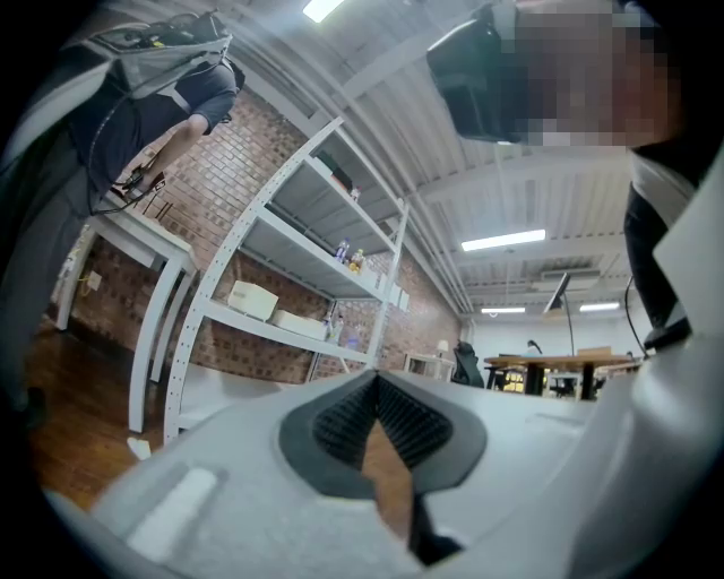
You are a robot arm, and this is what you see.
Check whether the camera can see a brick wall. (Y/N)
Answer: Y.
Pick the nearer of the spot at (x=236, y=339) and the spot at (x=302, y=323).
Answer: The spot at (x=302, y=323).
